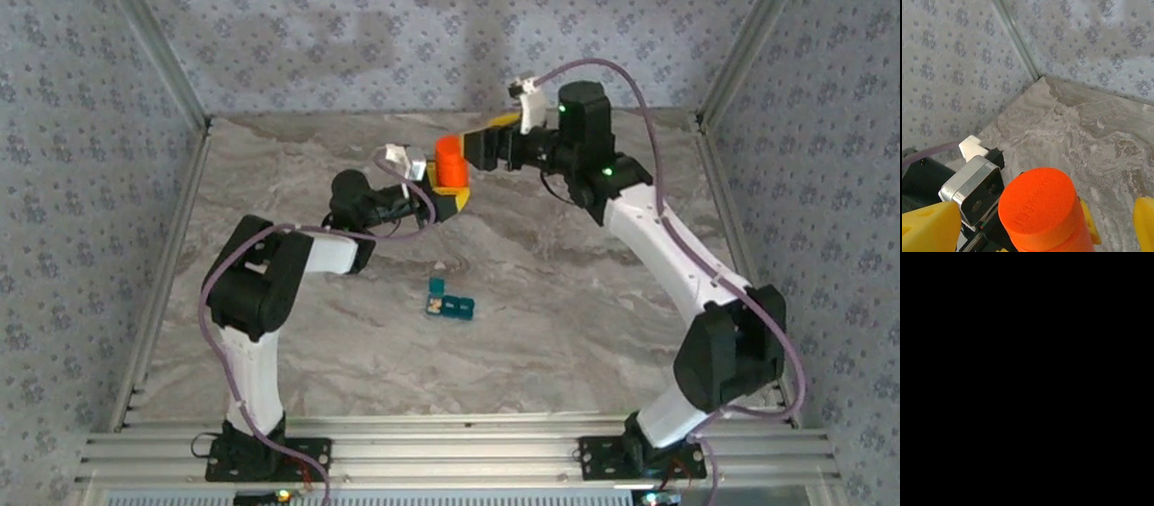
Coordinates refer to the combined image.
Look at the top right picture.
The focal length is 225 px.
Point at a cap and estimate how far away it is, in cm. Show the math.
Location: (1036, 202)
Edge pixels: (1022, 173), (1058, 245)
Span in the image = sqrt((1058 - 1022)^2 + (245 - 173)^2) = 80 px
Real span: about 5.0 cm
Depth = focal length * real span / span in the image = 225 * 5.0 / 80 = 14.1 cm
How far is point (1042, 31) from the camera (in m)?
0.655
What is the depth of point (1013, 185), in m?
0.145
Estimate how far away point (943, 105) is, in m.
0.687
